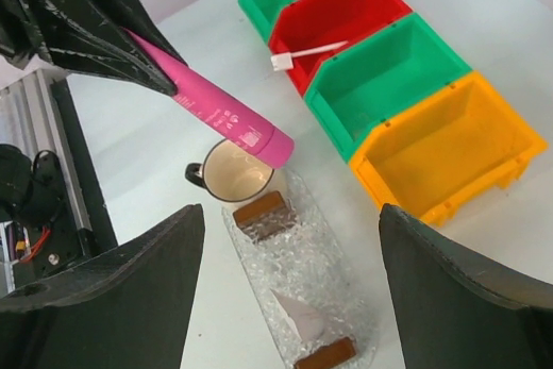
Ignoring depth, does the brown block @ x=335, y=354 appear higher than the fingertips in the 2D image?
no
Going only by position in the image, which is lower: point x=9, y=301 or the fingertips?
point x=9, y=301
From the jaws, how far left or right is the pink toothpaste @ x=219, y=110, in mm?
left: 52 millimeters
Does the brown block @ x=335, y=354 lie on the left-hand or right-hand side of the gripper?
right
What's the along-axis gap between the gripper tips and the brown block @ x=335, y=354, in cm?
2.5 centimeters
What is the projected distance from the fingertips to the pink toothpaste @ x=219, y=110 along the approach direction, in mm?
137 millimeters
